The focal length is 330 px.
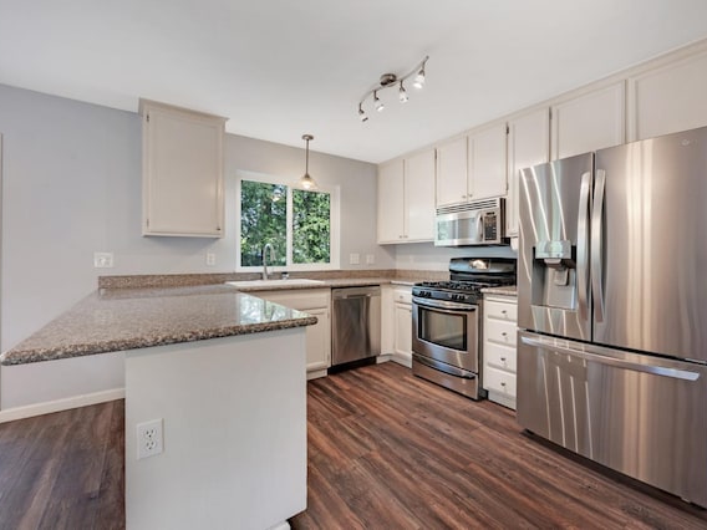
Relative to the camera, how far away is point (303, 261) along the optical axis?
3.92 metres

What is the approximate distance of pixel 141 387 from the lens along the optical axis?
115 cm

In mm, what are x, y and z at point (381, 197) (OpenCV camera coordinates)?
(375, -883, 4335)

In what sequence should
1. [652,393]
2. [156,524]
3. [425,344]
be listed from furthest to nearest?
[425,344], [652,393], [156,524]

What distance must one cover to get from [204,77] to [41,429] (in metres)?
2.68

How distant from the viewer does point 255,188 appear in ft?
11.9

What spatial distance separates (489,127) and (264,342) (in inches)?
107

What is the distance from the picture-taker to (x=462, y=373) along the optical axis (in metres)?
2.81

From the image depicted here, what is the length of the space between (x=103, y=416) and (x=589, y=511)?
3.17 m

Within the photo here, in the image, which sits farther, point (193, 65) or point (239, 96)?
point (239, 96)

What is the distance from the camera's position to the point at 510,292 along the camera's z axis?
2458 mm

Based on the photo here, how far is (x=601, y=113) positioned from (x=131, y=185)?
368cm

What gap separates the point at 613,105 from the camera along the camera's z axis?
7.01 ft

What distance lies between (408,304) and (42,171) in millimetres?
3260

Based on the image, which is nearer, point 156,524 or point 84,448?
point 156,524

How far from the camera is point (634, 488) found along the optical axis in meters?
1.66

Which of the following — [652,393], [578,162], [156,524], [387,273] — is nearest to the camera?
[156,524]

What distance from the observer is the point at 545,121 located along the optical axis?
250 cm

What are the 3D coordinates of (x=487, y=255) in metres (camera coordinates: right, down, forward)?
(1.36, -0.09, 3.32)

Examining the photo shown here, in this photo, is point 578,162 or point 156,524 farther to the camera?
point 578,162

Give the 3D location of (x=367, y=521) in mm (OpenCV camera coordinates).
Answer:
(68, 1159, 1499)

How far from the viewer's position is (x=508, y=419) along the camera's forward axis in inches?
94.2

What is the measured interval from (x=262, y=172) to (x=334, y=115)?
3.63 ft
